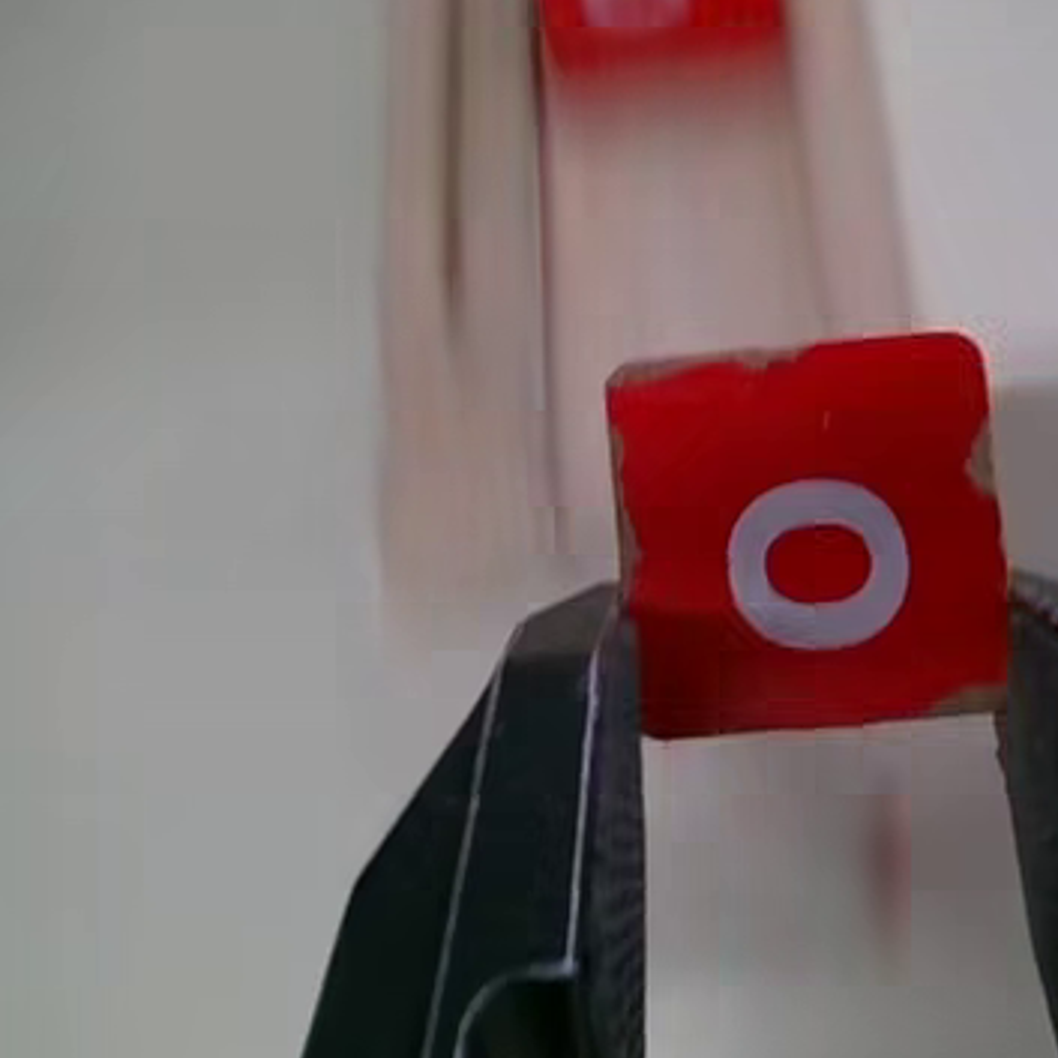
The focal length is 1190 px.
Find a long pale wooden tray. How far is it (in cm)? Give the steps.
Position in the image: (576, 232)
Endpoints: (391, 215), (894, 215)
Apparent size = 894 - 391 = 503 px
True size ~ 6.6 cm
Depth = focal length * true size / apparent size = 1190 * 6.6 / 503 = 15.6 cm
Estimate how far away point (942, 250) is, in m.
0.157
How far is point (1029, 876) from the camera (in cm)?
9.1
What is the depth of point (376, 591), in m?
0.140
